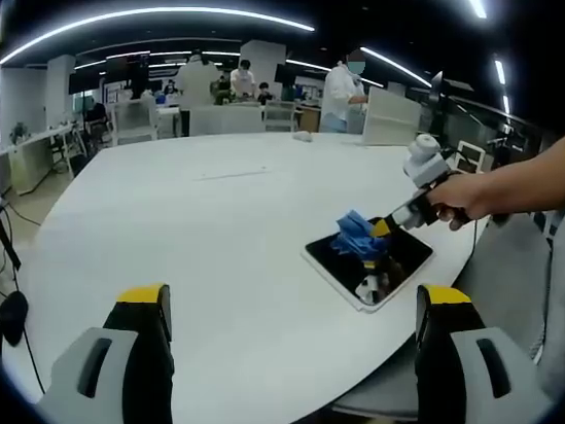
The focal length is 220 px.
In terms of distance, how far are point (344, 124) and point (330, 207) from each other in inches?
58.14

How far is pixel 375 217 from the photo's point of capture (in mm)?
490

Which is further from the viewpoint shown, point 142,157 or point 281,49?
point 281,49

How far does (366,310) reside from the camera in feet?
0.876

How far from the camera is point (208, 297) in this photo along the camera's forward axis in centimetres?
28.2

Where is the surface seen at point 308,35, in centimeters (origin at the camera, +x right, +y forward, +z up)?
(54.1, 366.2, 390.9)

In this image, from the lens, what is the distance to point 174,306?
0.261 m

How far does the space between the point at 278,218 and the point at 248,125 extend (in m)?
0.996

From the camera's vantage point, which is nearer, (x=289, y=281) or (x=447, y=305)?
(x=447, y=305)

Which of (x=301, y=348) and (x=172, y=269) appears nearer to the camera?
(x=301, y=348)

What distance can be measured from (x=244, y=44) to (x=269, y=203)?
544.2 cm

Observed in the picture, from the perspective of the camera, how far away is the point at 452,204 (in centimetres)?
25.7

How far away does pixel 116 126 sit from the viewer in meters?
1.461

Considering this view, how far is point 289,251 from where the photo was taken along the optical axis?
0.382 m

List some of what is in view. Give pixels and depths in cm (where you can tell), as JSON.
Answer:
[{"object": "mirror", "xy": [385, 270]}, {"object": "white worktop", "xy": [210, 223], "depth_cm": 44.8}, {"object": "blue cleaning cloth", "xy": [356, 236], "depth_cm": 38.4}]

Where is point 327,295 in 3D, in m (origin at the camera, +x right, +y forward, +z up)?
(0.065, 0.296, -0.122)

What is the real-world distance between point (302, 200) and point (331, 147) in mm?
701

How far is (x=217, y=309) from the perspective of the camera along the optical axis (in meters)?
0.267
